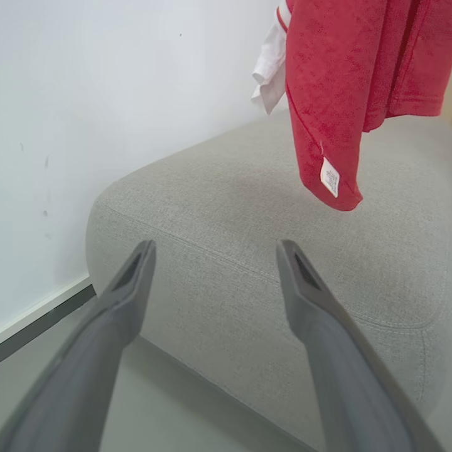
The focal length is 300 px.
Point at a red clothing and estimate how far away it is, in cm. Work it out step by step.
Pixel: (371, 48)
Edge pixels: (289, 105), (441, 105)
Size in the image = 441 - 289 = 152 px
Real size: about 13.3 cm
Distance = focal length * real size / size in the image = 300 * 13.3 / 152 = 26.2 cm
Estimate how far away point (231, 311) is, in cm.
37.7
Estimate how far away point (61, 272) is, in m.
0.640
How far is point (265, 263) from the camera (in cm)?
36.6
